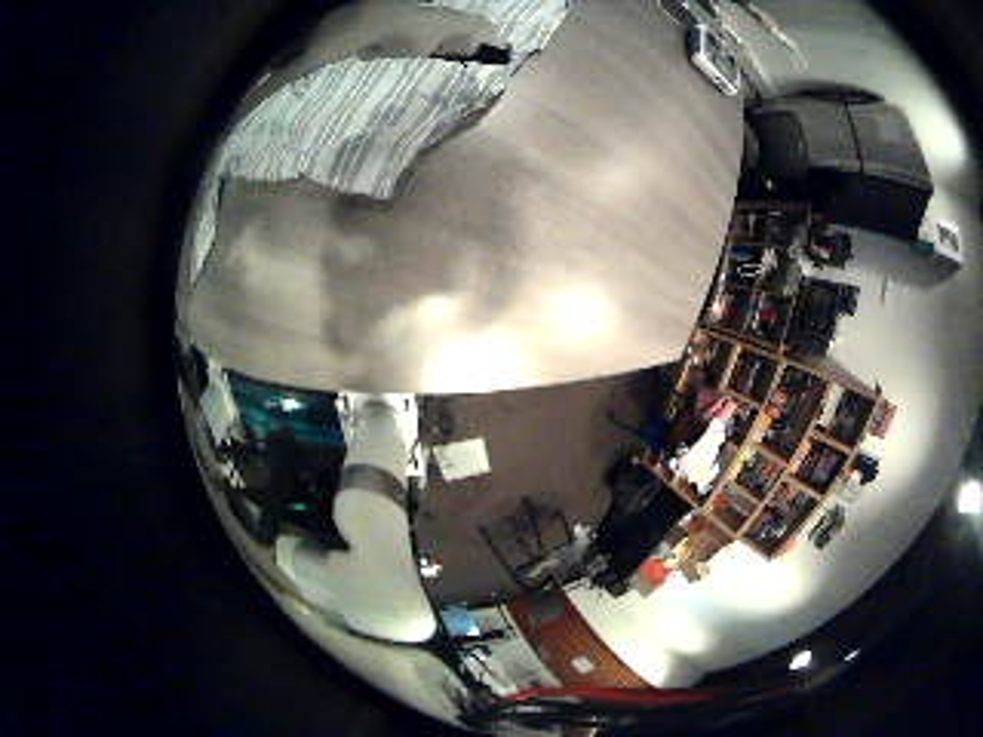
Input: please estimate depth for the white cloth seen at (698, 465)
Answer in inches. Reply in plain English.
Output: The depth is 41.5in.
